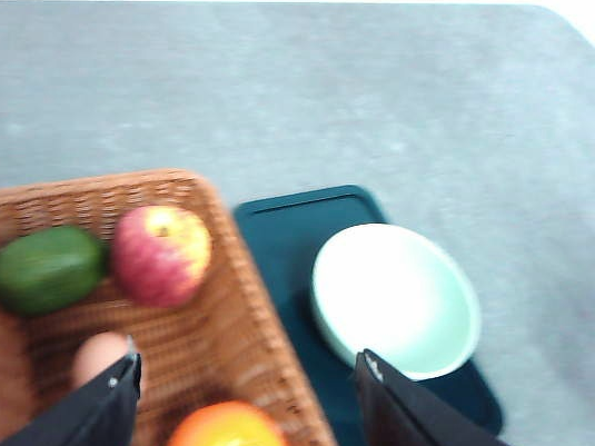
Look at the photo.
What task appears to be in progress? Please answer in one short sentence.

The gripper appears to be moving food items between a woven basket and a bowl on a tray.

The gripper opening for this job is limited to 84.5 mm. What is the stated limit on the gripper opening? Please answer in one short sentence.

The gripper opening is limited to 84.5 mm.

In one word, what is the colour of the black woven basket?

Brown

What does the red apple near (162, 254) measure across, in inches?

2.9 inches

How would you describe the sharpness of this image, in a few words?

Soft and somewhat blurry.

